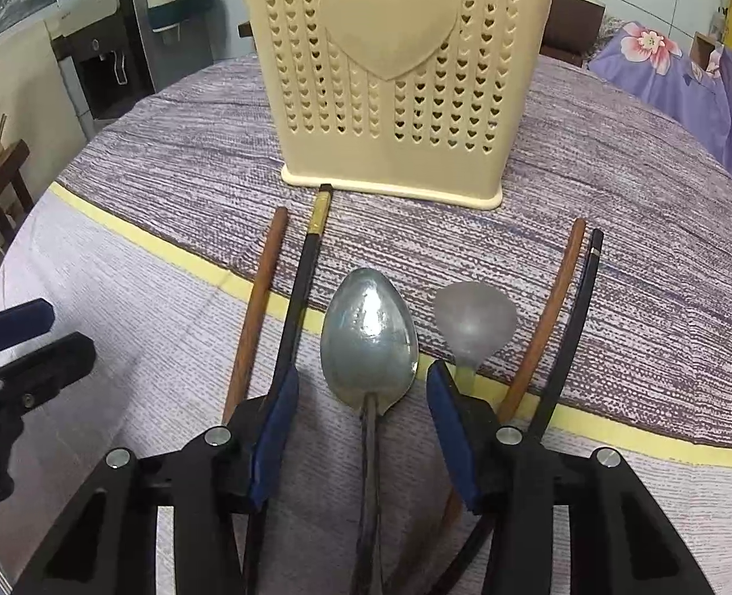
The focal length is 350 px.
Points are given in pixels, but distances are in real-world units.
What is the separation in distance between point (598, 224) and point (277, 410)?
0.664 ft

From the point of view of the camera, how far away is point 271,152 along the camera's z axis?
22.1cm

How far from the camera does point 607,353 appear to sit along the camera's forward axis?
131 mm

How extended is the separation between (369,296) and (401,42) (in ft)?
0.350

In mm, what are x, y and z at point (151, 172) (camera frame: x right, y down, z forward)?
(-168, -96, 223)

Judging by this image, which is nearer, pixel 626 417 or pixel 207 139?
pixel 626 417

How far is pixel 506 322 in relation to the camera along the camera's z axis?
0.461ft

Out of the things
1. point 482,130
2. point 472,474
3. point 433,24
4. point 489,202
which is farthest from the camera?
point 489,202

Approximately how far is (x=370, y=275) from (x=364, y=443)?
6.2 cm

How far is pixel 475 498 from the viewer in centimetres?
6.3

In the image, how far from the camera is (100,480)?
0.054 metres

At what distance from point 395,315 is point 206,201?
0.147 metres

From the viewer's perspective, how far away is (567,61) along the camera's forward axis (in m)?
0.477

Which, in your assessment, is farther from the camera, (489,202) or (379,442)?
(489,202)

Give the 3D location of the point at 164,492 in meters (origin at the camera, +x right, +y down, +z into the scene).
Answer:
(-0.046, 0.046, 0.062)

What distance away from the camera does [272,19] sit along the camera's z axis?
11.6cm

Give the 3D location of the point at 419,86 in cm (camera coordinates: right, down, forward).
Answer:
(2.5, -9.6, 13.8)

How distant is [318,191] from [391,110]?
0.068m

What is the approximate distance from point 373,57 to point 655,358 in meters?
0.194

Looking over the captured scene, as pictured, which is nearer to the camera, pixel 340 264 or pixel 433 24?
pixel 433 24

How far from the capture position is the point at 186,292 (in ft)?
0.513

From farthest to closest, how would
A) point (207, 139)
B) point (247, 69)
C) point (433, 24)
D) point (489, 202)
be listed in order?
point (247, 69), point (207, 139), point (489, 202), point (433, 24)

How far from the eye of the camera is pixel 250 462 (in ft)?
0.238
